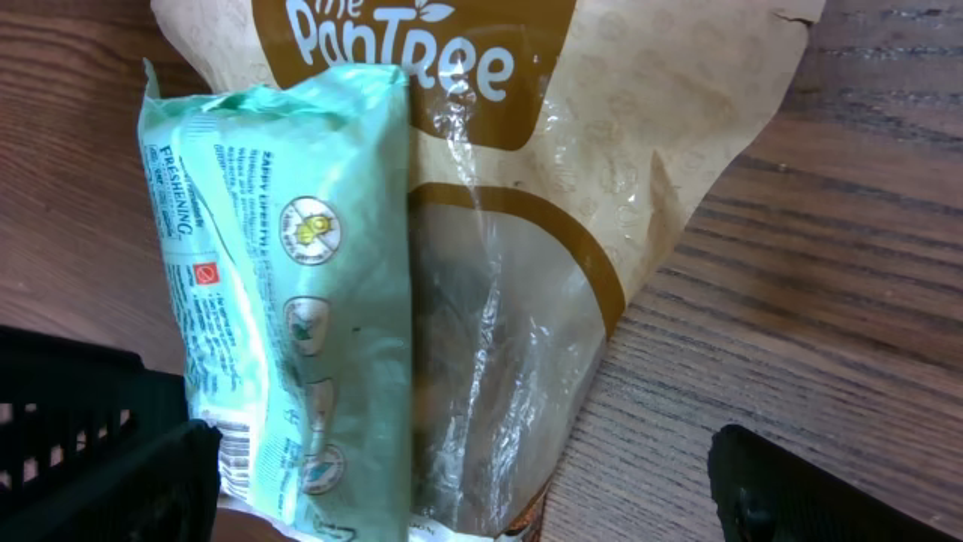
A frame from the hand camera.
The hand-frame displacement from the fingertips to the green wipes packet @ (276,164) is 1.6 inches to the left, 1.9 inches up and 1.1 inches forward.
